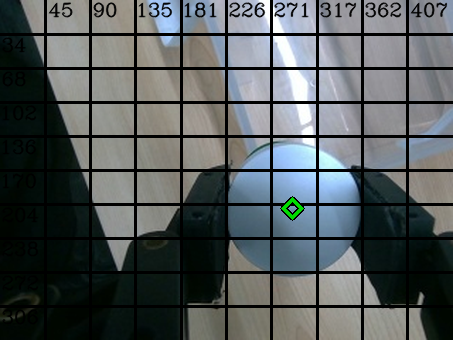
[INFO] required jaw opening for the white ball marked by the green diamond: 4cm
